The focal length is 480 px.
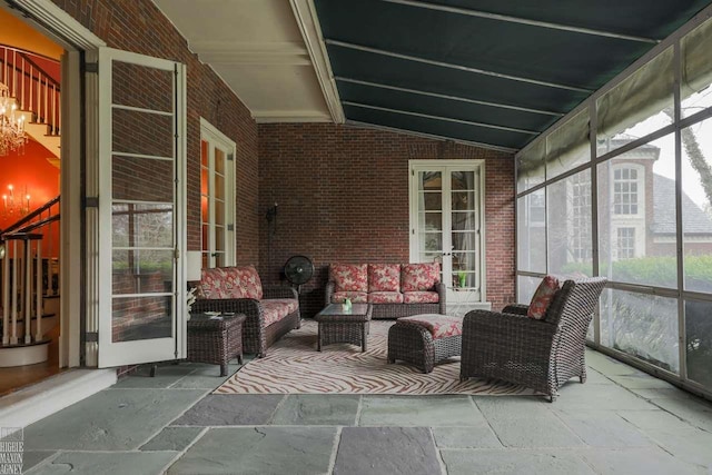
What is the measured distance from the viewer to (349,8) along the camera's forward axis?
4195 millimetres

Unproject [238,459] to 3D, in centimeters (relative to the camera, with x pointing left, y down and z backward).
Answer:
(60, 114, -244)

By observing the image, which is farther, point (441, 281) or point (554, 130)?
point (441, 281)

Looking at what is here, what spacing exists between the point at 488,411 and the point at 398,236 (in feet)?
16.5

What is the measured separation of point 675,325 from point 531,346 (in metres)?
1.24

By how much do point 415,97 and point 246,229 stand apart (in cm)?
330

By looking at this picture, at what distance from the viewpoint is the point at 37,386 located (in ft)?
10.3

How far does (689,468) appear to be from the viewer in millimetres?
2289

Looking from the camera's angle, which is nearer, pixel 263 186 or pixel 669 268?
pixel 669 268

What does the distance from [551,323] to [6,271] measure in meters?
4.62

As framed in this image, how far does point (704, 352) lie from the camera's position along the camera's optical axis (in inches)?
132

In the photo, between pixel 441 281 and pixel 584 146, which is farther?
pixel 441 281

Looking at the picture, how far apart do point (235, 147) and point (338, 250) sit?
2.40 m

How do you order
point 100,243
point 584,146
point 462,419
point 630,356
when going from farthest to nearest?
1. point 584,146
2. point 630,356
3. point 100,243
4. point 462,419

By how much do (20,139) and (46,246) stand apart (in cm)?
253

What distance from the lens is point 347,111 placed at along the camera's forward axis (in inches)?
299

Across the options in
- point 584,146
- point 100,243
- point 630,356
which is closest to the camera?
point 100,243

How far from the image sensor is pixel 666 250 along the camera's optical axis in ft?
12.5

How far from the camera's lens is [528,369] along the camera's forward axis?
136 inches

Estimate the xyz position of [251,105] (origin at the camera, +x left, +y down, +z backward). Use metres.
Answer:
(1.63, -2.08, -7.49)

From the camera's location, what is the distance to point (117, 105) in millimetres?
3732

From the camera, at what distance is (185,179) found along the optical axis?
4039 mm

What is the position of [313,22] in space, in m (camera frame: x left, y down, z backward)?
(0.40, -2.03, -4.50)
